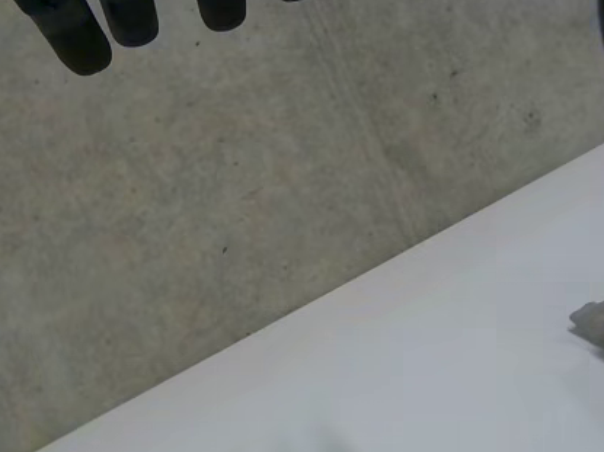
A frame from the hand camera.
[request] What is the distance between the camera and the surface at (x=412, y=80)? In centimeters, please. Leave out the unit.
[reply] 68.3
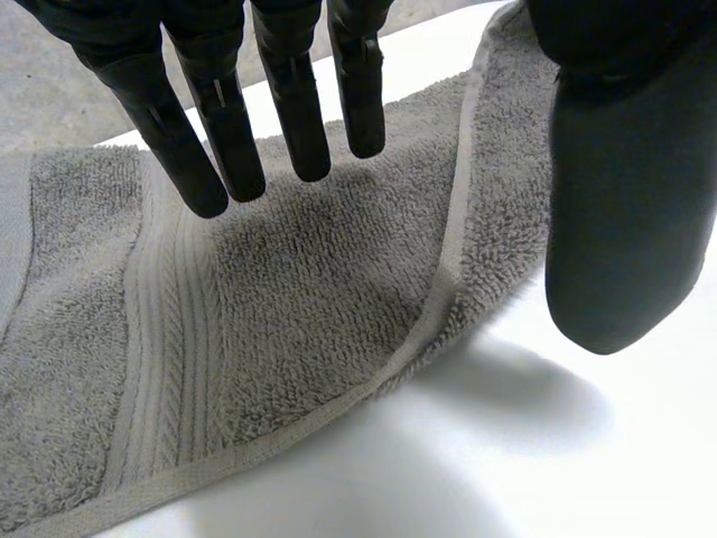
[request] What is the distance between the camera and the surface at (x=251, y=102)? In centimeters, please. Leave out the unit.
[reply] 53.1
